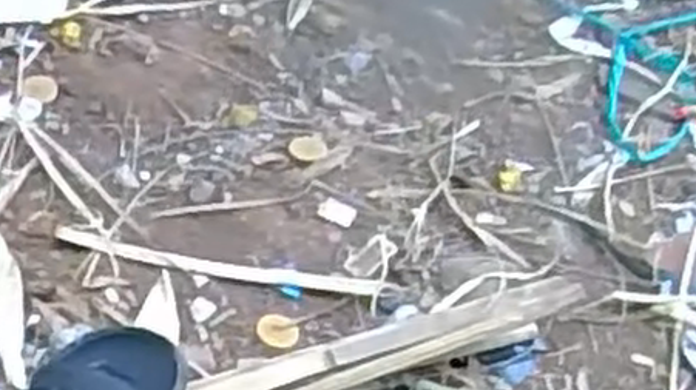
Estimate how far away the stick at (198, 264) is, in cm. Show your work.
Edge pixels: (55, 237), (381, 292)
Real span ~ 31.0 cm
Span in the image = sqrt((381 - 55)**2 + (292 - 237)**2) = 331 px
Focal length ~ 1160 px
Depth = focal length * real span / span in the image = 1160 * 31.0 / 331 = 108.6 cm
